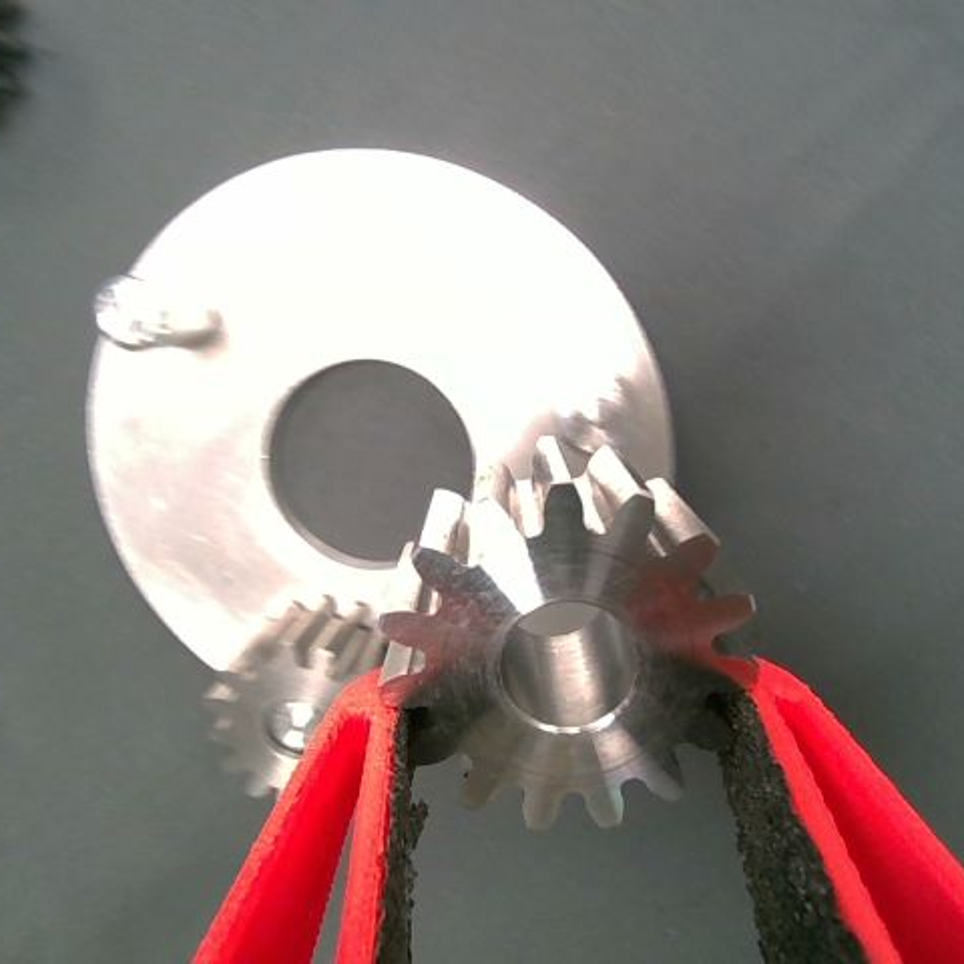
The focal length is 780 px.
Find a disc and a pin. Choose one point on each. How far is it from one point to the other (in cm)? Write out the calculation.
Disc: pixel (348, 264), depth ≈ 16.5 cm
Pin: pixel (147, 314), depth ≈ 14.7 cm
Difference across the image ≈ 3.8 cm
Depth difference = 16.5 − 14.7 = 1.8 cm
Total distance = √(difference across the image² + depth difference²) = √(3.8² + 1.8²) = 4.2 cm
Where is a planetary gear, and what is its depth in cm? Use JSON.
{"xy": [567, 651], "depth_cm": 9.3}
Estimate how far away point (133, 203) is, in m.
0.17
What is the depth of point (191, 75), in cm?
16.4
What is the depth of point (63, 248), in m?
0.18
